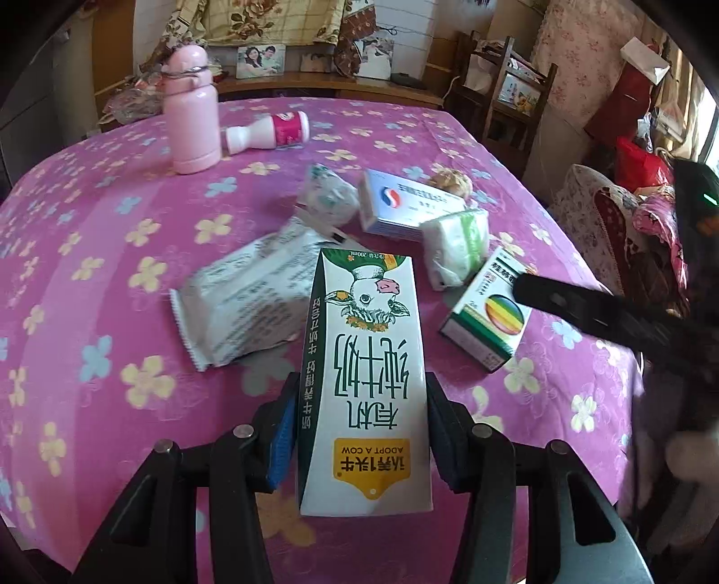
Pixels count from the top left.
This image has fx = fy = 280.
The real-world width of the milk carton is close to 0.048 m.
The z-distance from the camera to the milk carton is 0.100 m.
